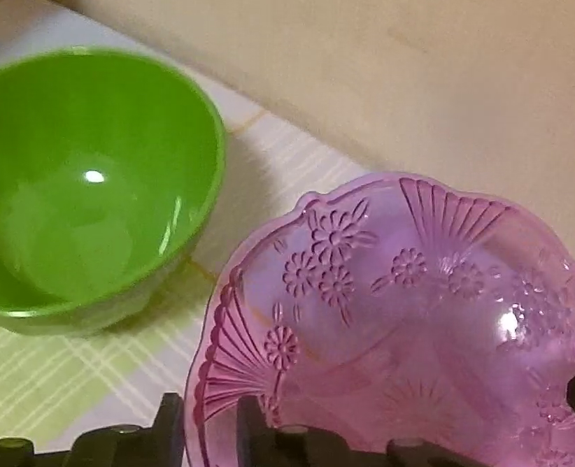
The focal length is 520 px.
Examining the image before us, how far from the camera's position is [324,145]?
32.4 cm

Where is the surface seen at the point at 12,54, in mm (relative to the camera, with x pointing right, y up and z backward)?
(-211, 147, -353)

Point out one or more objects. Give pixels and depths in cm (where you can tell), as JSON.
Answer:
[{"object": "pink glass bowl", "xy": [423, 340]}, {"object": "green bowl", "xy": [59, 207], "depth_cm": 25.7}]

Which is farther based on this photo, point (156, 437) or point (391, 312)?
point (391, 312)

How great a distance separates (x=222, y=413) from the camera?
15.6 centimetres

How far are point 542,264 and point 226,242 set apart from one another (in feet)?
0.519

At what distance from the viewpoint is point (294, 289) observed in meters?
0.199

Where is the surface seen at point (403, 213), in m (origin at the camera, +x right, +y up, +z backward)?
(0.048, 0.009, -0.212)

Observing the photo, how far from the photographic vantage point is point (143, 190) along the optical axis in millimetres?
261

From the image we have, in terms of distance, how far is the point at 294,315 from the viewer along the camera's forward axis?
199 millimetres

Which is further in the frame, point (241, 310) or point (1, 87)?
point (1, 87)

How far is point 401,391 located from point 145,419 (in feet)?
0.373

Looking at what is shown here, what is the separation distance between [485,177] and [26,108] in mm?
251

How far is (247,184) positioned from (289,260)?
0.365ft

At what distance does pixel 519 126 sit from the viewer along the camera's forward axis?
0.247 m

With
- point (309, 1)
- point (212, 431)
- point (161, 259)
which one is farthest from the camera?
point (309, 1)

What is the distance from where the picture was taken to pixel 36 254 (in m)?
0.244

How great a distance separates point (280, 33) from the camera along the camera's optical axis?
306 millimetres
